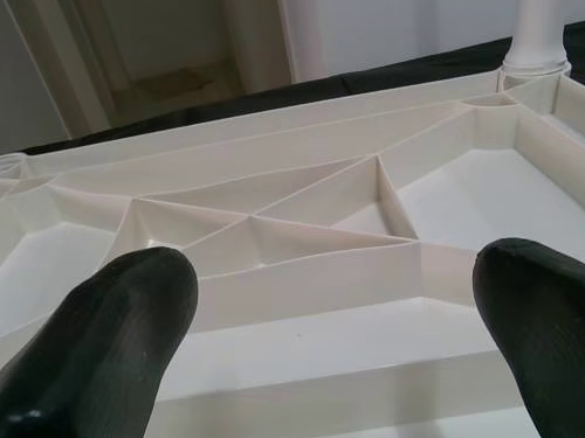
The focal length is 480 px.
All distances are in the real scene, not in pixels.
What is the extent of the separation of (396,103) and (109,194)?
0.220 meters

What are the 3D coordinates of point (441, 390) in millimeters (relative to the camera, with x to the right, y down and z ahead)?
(50, 58, 157)

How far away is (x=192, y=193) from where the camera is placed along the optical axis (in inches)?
11.74

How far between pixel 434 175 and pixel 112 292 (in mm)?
268

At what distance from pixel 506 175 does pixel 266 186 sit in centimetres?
15.2

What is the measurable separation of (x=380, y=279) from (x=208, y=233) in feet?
0.353

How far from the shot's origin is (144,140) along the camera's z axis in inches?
14.45

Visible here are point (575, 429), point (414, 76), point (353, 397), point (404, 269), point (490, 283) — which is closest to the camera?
point (575, 429)

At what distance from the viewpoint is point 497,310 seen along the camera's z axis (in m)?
0.091

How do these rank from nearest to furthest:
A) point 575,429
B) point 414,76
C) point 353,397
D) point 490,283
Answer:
point 575,429
point 490,283
point 353,397
point 414,76

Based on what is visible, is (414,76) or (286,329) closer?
(286,329)

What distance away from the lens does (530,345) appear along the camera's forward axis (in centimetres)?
8.1

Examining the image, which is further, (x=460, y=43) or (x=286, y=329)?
(x=460, y=43)

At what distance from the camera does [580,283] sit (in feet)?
0.233

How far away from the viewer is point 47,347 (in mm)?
63

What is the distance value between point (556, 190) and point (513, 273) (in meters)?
0.221

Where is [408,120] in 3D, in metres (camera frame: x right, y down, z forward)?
(0.083, -0.070, 0.340)

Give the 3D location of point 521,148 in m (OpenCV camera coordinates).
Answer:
(0.154, -0.047, 0.317)

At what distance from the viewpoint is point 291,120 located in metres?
0.360

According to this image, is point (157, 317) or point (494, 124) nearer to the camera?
point (157, 317)

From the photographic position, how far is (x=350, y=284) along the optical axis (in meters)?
0.216

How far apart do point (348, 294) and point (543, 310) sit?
14.1 cm

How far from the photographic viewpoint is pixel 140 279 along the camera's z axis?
0.269ft
